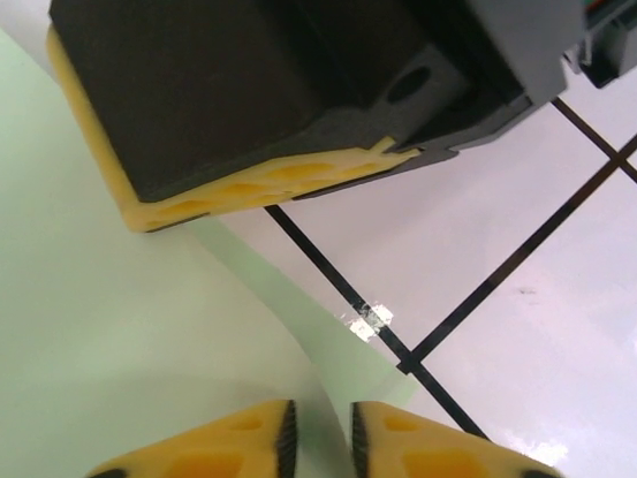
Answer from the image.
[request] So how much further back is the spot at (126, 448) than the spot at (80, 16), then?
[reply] About 2.0 inches
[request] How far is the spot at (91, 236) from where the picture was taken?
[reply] About 5.3 inches
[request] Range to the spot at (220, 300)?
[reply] About 5.2 inches
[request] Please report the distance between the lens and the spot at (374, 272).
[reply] About 5.4 inches
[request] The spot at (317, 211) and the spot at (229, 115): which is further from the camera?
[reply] The spot at (317, 211)
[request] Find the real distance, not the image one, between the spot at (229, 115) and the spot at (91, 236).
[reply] About 3.9 inches
